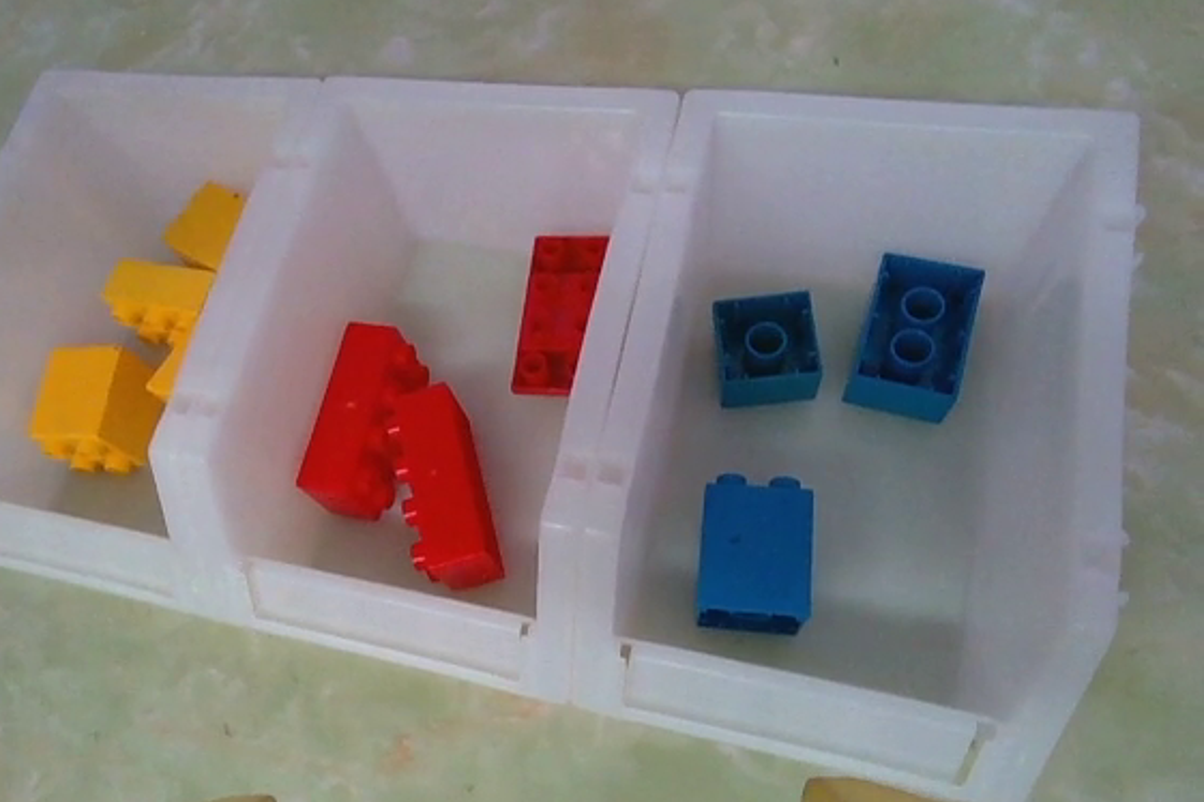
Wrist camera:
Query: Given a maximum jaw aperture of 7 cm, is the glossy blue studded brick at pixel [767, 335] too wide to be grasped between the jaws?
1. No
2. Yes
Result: 1
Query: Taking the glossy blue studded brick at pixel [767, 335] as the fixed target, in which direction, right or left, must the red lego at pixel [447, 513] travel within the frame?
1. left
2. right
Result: 2
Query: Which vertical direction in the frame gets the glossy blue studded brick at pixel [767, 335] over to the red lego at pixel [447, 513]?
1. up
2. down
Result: 2
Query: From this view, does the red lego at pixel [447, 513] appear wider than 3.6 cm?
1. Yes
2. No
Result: 2
